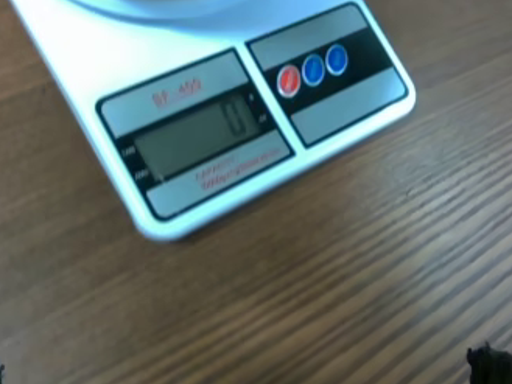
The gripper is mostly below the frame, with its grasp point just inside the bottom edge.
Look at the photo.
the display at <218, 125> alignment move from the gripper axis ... Left: 1.1cm and up: 0.5cm
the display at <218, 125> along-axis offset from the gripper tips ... 13.4cm
